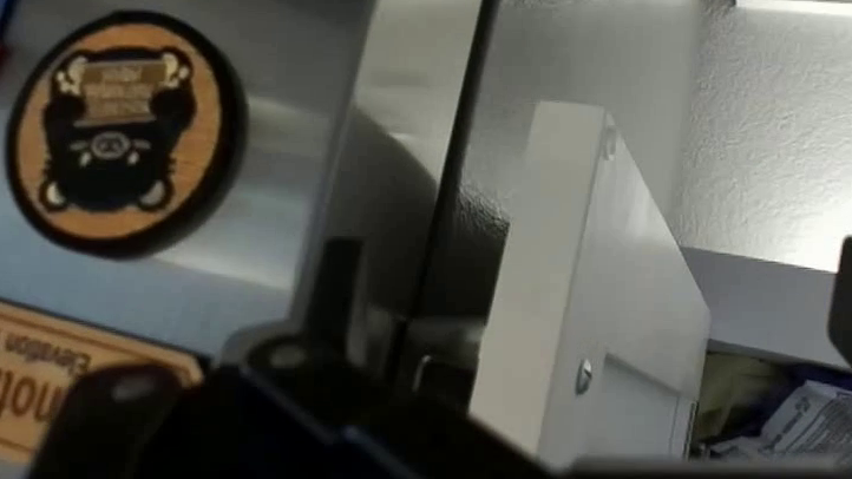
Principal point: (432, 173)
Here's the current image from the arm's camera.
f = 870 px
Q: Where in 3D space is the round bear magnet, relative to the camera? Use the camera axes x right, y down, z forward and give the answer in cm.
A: -7.2, -0.9, 20.4
